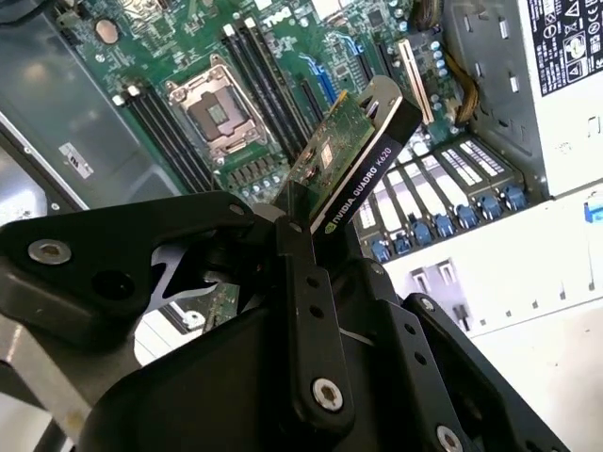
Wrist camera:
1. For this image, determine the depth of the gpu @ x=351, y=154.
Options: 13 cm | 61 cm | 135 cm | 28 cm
13 cm
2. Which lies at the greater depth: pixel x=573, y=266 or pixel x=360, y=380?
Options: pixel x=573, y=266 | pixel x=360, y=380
pixel x=573, y=266
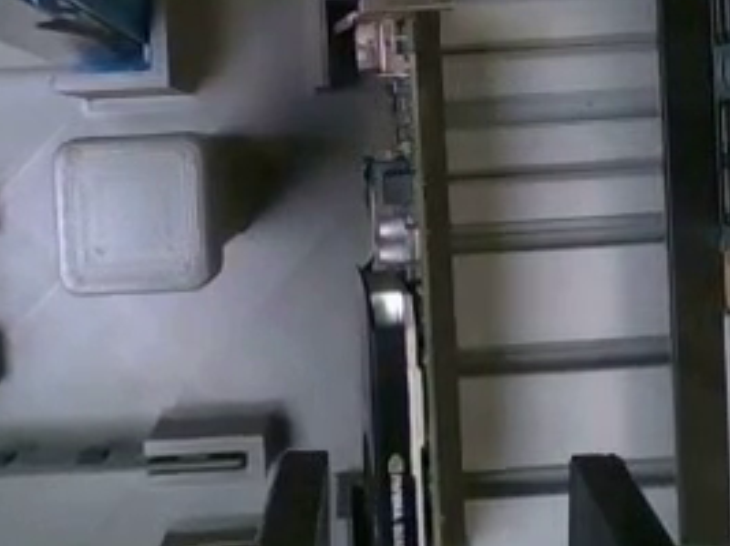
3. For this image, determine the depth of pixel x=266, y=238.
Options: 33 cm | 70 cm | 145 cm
33 cm
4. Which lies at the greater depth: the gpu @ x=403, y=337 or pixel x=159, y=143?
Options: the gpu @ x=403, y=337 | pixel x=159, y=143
the gpu @ x=403, y=337
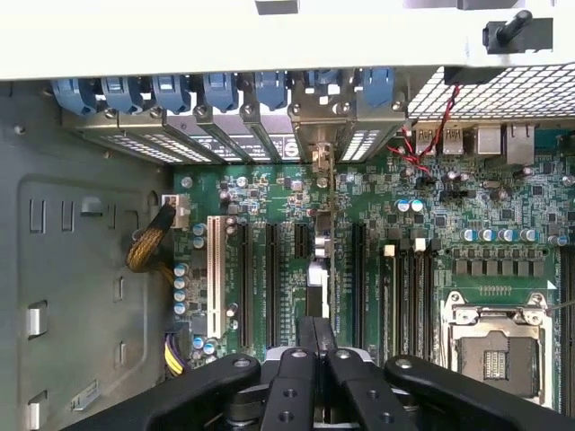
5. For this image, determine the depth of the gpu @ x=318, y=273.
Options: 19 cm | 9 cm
19 cm
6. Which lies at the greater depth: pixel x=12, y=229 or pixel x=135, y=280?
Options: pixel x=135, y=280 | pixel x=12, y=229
pixel x=135, y=280
